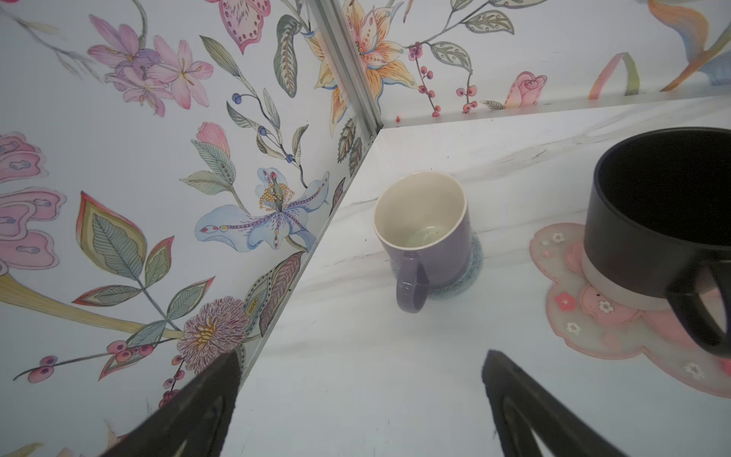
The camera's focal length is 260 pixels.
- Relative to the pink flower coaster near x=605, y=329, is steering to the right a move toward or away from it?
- toward
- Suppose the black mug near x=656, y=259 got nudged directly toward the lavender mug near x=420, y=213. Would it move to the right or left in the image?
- left
